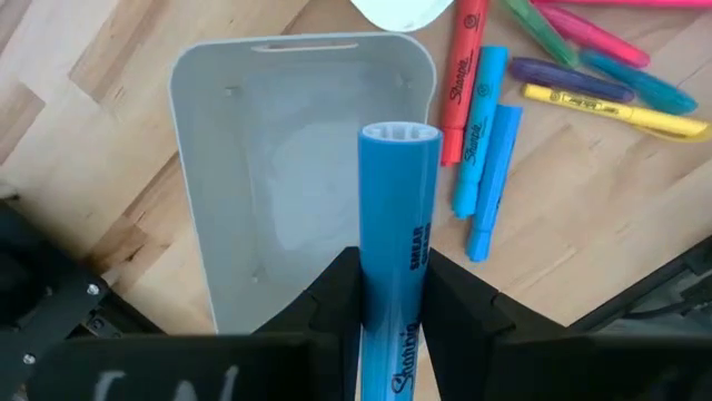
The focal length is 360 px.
Need to know the nearer one: the light grey tray at pixel (x=279, y=167) or the blue marker at pixel (x=399, y=212).
=> The blue marker
Is the spot at (x=78, y=331) farther from the camera than the spot at (x=387, y=52), or is it the other way around?
=> The spot at (x=78, y=331)
From where this photo was taken, how far away is the spot at (x=641, y=150) in millimeters?
=> 264 millimetres
need distance the blue marker at pixel (x=399, y=212) to the light grey tray at pixel (x=279, y=167)
Answer in millimeters.
=> 213 millimetres
Could you estimate how far the spot at (x=381, y=238) is from the camera in millimeters?
=> 83 millimetres
What distance is there between the spot at (x=82, y=125) and the spot at (x=502, y=330) in millimeters?
=> 336 millimetres
